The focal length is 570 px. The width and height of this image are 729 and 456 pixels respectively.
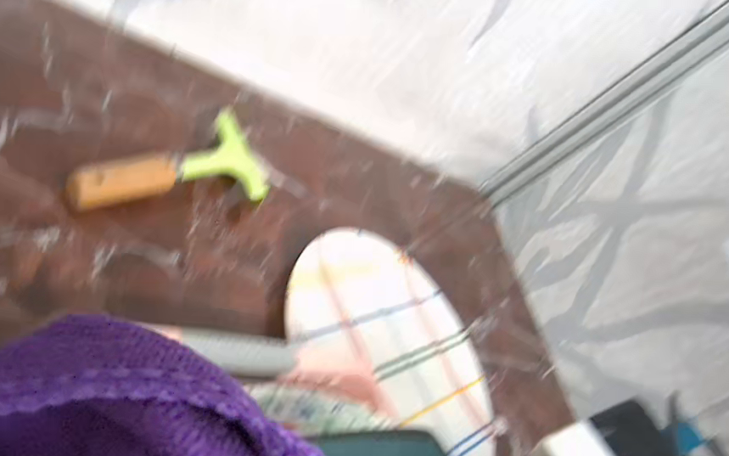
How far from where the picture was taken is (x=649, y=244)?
80.7cm

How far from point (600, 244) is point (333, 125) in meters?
0.40

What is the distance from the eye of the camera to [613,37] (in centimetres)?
78.8

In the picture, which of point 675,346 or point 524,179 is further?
point 524,179

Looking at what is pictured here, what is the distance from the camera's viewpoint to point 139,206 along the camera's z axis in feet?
1.31

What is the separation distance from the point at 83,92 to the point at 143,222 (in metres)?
0.11

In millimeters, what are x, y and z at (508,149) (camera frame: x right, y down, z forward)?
(188, -94, 894)

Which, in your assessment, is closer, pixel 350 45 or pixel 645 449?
pixel 645 449

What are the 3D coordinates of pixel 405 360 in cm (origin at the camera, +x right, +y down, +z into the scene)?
(3.3, 11.5, 53.2)

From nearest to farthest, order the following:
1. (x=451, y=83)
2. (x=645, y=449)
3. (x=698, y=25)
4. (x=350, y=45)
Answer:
(x=645, y=449), (x=350, y=45), (x=451, y=83), (x=698, y=25)

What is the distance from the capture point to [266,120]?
579mm

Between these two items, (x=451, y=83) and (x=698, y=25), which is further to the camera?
(x=698, y=25)

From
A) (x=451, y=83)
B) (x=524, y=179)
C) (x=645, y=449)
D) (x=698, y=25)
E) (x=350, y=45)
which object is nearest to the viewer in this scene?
(x=645, y=449)

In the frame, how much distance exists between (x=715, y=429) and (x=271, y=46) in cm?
62.5

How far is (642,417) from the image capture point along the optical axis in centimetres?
27.3

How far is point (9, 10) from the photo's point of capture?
1.330 feet

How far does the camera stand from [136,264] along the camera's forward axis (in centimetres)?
37.0

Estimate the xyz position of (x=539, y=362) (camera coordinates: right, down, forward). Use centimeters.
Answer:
(20.3, 15.8, 74.3)

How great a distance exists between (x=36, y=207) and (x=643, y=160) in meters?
0.74

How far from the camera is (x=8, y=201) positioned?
0.32 meters

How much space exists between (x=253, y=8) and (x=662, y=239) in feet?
1.82

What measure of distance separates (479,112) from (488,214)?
13.2 centimetres

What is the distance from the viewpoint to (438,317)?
1.986 ft
